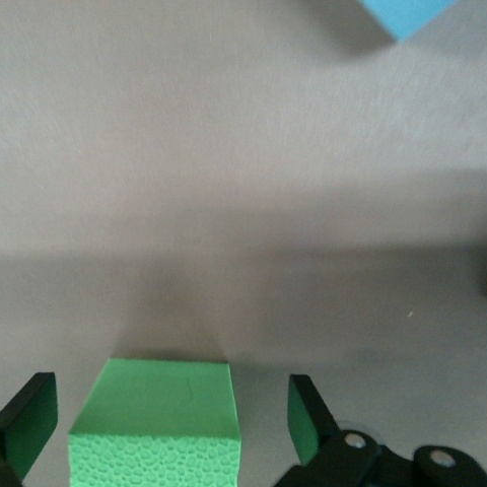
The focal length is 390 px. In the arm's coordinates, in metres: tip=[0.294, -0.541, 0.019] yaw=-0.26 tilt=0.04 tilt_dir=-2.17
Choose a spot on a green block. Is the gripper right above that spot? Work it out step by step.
Green block: pixel (154, 439)
Going straight down, the gripper lands at: (172, 396)
Gap right in the picture: about -0.003 m
Gap up in the picture: about 0.002 m
Picture right, in the arm's axes = (cos(yaw), sin(yaw)) = (cos(-0.26), sin(-0.26)) = (0.966, -0.257)
Picture up, in the arm's axes = (-sin(yaw), cos(yaw)) = (0.257, 0.966)
Move = gap right * picture right + gap up * picture up = -0.003 * (0.966, -0.257) + 0.002 * (0.257, 0.966) = (-0.002, 0.003) m
Goal = tip + move = (0.294, -0.541) + (-0.002, 0.003) = (0.292, -0.538) m
Length of the move = sqrt((-0.002)^2 + 0.003^2) = 0.004 m
Lined up (within 0.02 m)? 0.004 < 0.02, so yes
